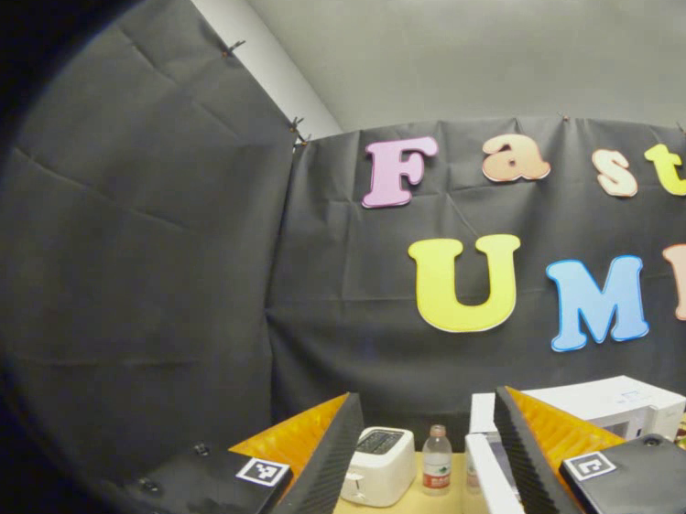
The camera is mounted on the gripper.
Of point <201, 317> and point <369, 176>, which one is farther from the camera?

point <369, 176>

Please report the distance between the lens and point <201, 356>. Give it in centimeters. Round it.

73 centimeters

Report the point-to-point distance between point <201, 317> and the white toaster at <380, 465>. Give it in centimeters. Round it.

63 centimeters

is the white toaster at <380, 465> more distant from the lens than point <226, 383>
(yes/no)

no

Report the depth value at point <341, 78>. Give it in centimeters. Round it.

223 centimeters

